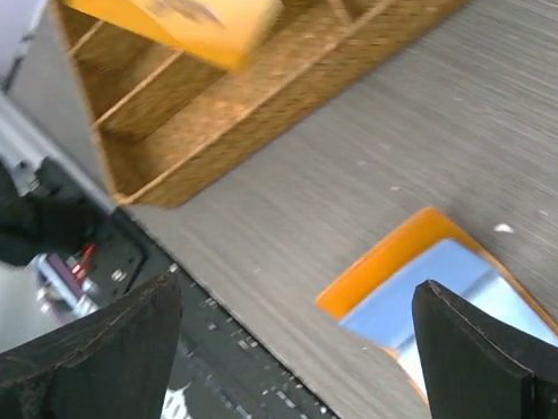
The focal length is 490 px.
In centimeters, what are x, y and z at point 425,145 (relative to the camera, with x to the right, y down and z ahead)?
(10.8, -4.7, 35.8)

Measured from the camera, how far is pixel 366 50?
35.2cm

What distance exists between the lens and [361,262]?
0.314 m

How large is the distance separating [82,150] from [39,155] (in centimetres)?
7.4

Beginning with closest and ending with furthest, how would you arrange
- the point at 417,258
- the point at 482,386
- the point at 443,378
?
the point at 482,386, the point at 443,378, the point at 417,258

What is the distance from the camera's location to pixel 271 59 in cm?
43.4

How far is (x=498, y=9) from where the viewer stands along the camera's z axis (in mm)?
336

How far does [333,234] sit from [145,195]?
164 millimetres

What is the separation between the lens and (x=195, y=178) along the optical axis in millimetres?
436

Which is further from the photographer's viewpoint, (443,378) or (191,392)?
(191,392)

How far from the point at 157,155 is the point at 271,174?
0.136 metres

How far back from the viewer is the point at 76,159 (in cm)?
57.0

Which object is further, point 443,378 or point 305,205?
point 305,205

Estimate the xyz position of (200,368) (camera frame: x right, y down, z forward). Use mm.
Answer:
(-72, 148, 455)

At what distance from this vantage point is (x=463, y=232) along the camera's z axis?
1.009 feet

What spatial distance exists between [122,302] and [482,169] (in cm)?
28.8

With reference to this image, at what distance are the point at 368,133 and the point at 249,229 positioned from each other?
135 mm

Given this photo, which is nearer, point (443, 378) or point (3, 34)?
point (443, 378)

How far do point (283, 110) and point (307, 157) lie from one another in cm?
4.8

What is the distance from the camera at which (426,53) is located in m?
0.361

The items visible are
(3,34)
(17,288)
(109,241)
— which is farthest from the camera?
(3,34)

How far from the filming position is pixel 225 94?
45.8 centimetres

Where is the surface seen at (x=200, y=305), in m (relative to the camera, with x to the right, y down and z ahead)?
(-0.073, 0.090, 0.461)
